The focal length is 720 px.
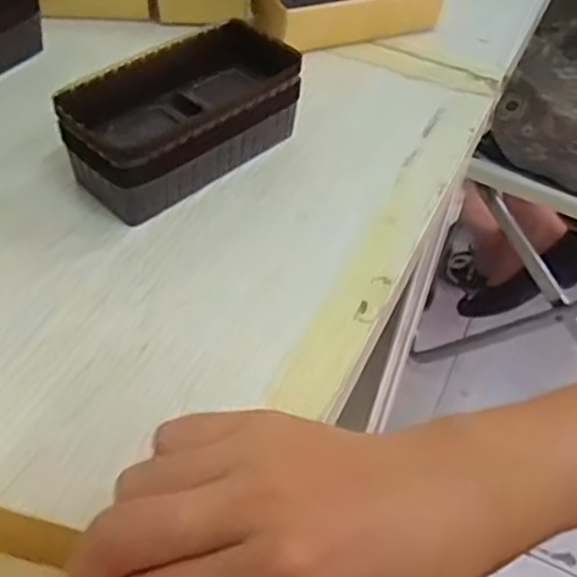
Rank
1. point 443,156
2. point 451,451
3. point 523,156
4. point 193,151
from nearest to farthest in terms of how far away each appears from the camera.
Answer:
point 451,451, point 193,151, point 443,156, point 523,156

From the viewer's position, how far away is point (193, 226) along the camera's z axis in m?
0.34

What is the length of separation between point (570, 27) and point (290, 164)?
62.5cm

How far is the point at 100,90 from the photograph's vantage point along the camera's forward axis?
1.096 feet

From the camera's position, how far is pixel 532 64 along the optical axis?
2.634ft

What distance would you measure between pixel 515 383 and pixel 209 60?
927 mm

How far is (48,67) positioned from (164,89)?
0.10 meters

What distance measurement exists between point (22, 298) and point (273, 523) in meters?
0.17

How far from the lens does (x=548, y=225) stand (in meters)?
1.06

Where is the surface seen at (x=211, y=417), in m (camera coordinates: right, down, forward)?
(-0.024, 0.039, 0.231)

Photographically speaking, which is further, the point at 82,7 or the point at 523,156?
the point at 523,156

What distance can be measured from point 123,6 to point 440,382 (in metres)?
0.85

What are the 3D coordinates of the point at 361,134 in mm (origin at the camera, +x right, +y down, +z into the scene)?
(41, -86, 394)

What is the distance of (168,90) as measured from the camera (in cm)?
35.4

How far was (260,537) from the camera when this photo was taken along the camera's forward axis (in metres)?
0.19

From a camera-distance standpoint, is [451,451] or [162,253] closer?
[451,451]

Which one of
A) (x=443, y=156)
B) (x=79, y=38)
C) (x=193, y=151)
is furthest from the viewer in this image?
(x=79, y=38)

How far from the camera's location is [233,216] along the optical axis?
34.4cm

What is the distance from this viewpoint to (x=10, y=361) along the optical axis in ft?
0.95

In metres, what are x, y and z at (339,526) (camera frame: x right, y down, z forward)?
(0.014, 0.062, 0.199)

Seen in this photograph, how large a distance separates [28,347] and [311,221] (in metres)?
0.14

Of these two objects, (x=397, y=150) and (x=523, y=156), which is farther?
(x=523, y=156)

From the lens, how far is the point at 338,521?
0.654 feet
